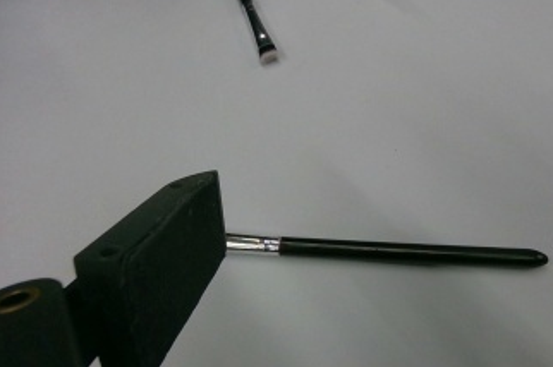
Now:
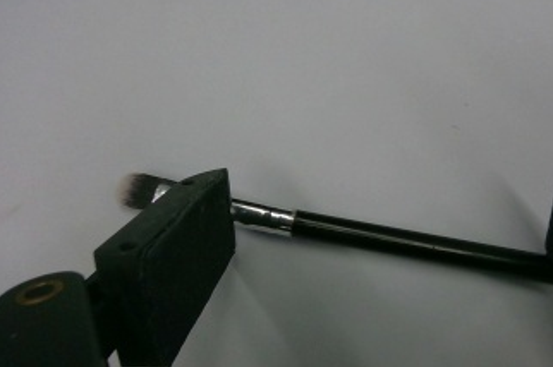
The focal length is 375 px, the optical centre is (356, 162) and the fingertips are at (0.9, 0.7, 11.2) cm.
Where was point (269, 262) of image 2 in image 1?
[258, 279]
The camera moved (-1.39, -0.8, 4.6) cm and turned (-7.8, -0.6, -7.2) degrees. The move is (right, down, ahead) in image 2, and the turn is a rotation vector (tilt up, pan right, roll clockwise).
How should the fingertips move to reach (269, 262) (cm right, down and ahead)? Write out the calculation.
In image 1: (258, 279)
Lens distortion: small
Without the rotation = (258, 279) rotated by (7.8, 0.6, 7.2) degrees = (255, 212)
Shift in y = 212 - 262 = -50 px
Pixels from centre = 212 - 162 = 50 px
Depth = (focal length * move down - pixels from centre * move ahead) / shift = (375 * (-0.8) - 50 * 4.6) / (-50) = (-300 - 230) / (-50) = -530 / (-50) = 10.6 cm
Right of the camera = (x - centre x) * depth / focal length = (269 - 356) * 10.6 / 375 = -2.5 cm
Down from the camera = (y - centre y) * depth / focal length = (262 - 162) * 10.6 / 375 = 2.8 cm
From the fingertips = (right, down, depth) - fingertips = (-2.5, 2.8, 10.6) - (0.9, 0.7, 11.2) = (-3.4, 2.1, -0.6) cm
Would the fingertips close on that exact spot? no
